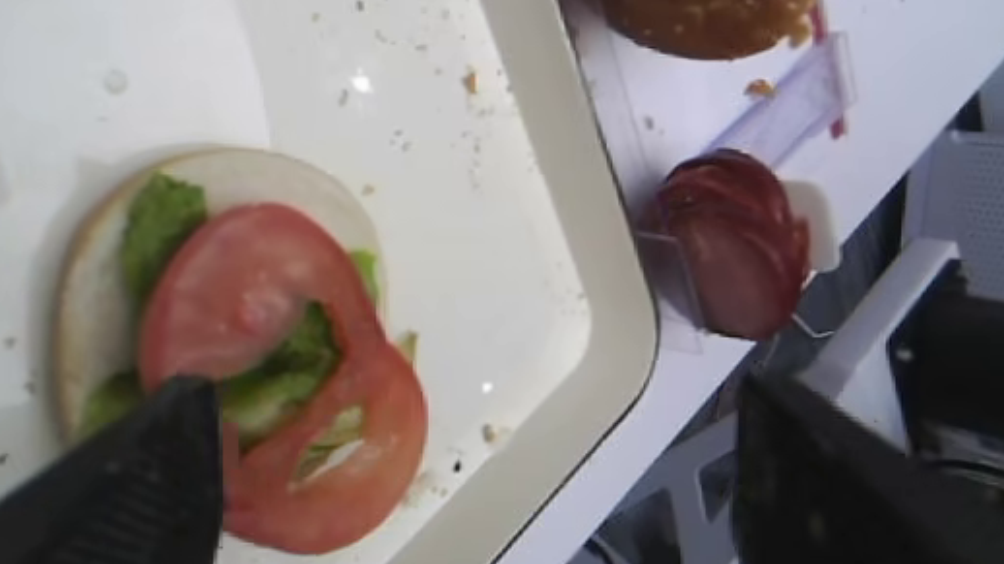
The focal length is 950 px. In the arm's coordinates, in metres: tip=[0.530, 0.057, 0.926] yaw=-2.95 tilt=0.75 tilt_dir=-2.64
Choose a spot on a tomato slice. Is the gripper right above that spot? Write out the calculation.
Tomato slice: at (359, 402)
Spot straight below the gripper: (93, 281)
Offset right in the image ≈ 0.055 m
Offset up in the image ≈ -0.036 m
Image right, in the arm's axes = (cos(yaw), sin(yaw)) = (cos(-2.95), sin(-2.95)) = (-0.982, -0.190)
Image up, in the arm's axes = (-sin(yaw), cos(yaw)) = (0.190, -0.982)
Move = offset right · image right + offset up · image up = 0.055 · (-0.982, -0.190) + (-0.036) · (0.190, -0.982) = (-0.061, 0.025) m
Goal = tip + move = (0.530, 0.057) + (-0.061, 0.025) = (0.469, 0.082) m
Length of the move = √((-0.061)² + 0.025²) = 0.066 m
Lined up (within 0.02 m)? 0.066 ≥ 0.02, so no
